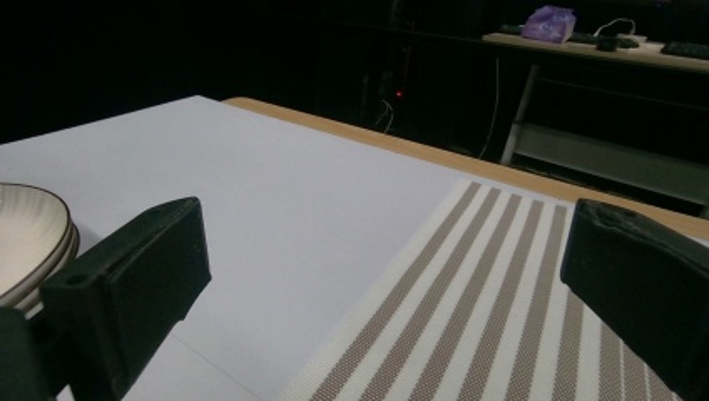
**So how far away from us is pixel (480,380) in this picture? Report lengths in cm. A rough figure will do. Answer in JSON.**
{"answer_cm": 21}

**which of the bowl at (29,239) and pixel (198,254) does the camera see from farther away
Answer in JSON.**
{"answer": "bowl at (29,239)"}

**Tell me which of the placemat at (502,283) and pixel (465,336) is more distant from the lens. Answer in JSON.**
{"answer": "placemat at (502,283)"}

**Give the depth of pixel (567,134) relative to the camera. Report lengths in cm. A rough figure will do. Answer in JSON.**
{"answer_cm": 152}

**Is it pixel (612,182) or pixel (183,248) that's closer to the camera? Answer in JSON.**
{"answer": "pixel (183,248)"}

